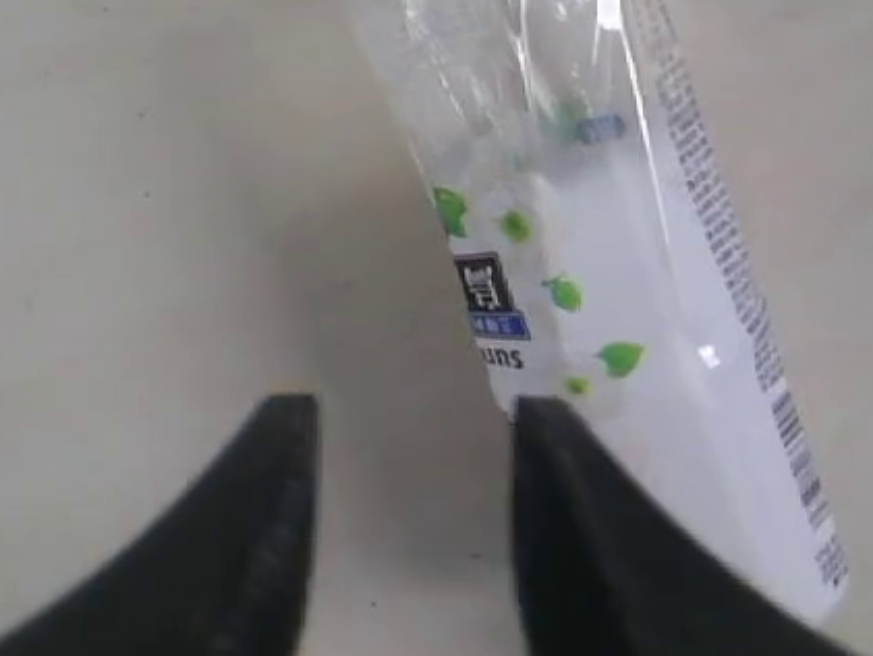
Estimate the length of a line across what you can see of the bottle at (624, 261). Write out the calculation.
Real size ≈ 6.0 cm
Opposite edges: (467, 312), (737, 225)
Size in pixels = √((737 − 467)² + (312 − 225)²) = 284 px
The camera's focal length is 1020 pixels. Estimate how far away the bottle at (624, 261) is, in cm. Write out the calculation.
Depth = focal length × real size / size in pixels = 1020 × 6.0 / 284 = 21.5 cm
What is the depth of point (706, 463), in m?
0.211
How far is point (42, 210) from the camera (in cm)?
27.3
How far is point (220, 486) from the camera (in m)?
0.092
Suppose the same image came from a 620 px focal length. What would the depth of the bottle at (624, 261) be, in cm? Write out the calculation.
Depth = focal length × real size / size in pixels = 620 × 6.0 / 284 = 13.1 cm
